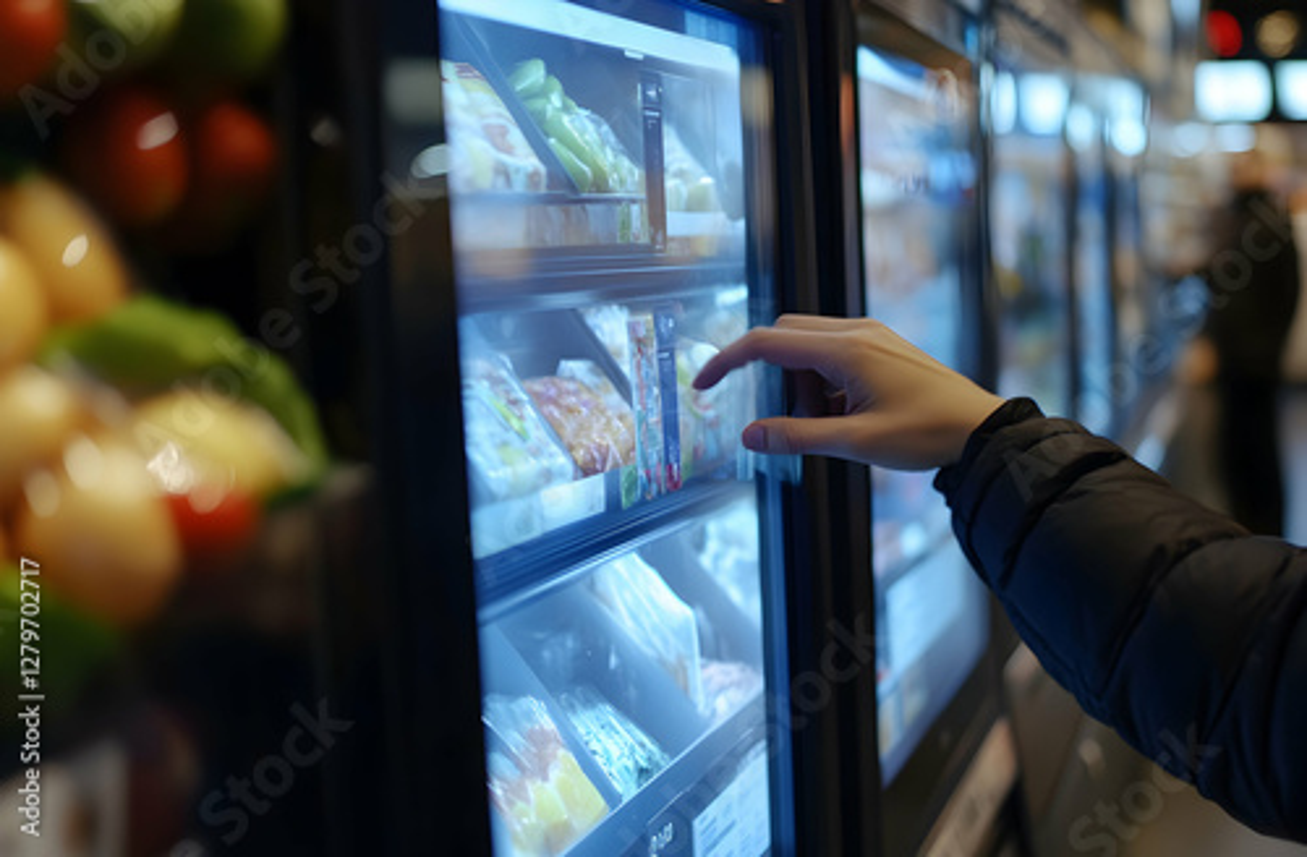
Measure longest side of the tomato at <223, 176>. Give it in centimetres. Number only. 7.0
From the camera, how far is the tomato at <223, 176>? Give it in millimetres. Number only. 834
